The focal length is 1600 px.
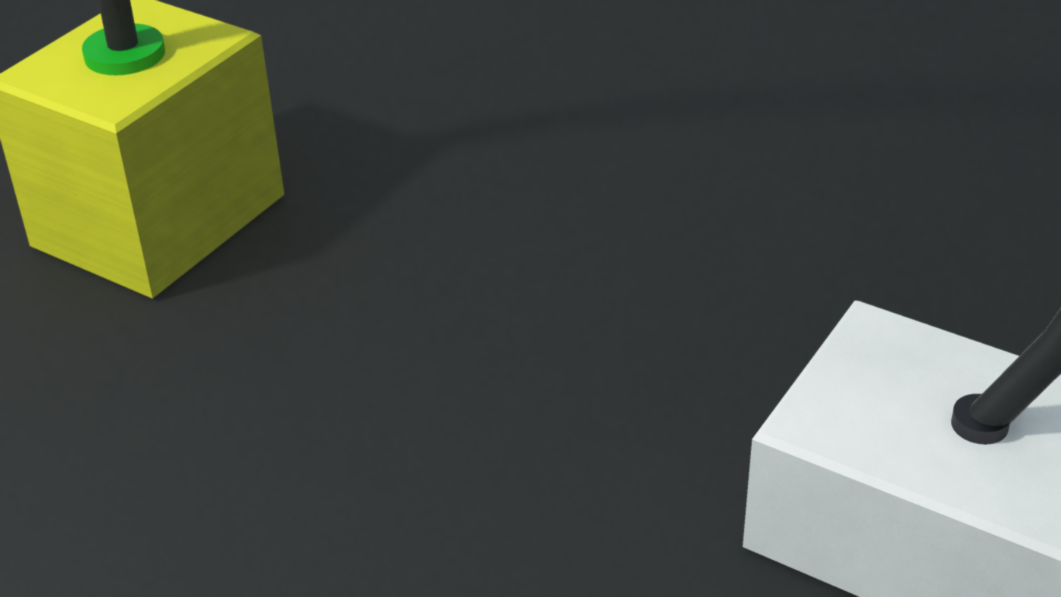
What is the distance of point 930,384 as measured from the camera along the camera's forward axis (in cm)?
48.7

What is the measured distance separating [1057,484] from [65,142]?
1.179 feet

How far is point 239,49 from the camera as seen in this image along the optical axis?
604 mm

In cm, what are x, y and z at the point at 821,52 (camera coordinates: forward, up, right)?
(74.1, 11.4, 13.5)

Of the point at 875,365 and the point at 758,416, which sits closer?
the point at 875,365

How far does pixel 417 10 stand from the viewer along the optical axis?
781mm

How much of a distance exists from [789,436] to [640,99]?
10.84 inches

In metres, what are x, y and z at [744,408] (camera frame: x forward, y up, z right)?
(0.555, -0.038, 0.074)

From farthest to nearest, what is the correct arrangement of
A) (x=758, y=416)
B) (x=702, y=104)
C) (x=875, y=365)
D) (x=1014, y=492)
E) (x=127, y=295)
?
(x=702, y=104) > (x=127, y=295) > (x=758, y=416) > (x=875, y=365) > (x=1014, y=492)

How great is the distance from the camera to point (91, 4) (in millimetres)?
794

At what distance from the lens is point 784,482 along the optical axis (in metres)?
0.476

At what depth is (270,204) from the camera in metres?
0.652

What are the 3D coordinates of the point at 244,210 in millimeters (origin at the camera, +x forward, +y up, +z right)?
(639, 35, -114)

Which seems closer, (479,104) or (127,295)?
(127,295)

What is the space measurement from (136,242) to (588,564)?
0.214 metres

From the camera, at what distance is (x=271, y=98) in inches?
28.37

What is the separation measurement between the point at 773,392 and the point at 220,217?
22.6cm

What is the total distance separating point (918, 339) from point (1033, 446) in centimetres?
5.4

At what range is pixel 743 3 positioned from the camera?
0.779m

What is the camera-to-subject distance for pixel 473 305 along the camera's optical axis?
0.603 meters

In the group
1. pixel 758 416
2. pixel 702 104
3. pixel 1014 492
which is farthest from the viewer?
pixel 702 104

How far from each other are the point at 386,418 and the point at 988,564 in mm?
210

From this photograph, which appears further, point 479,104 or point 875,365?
point 479,104
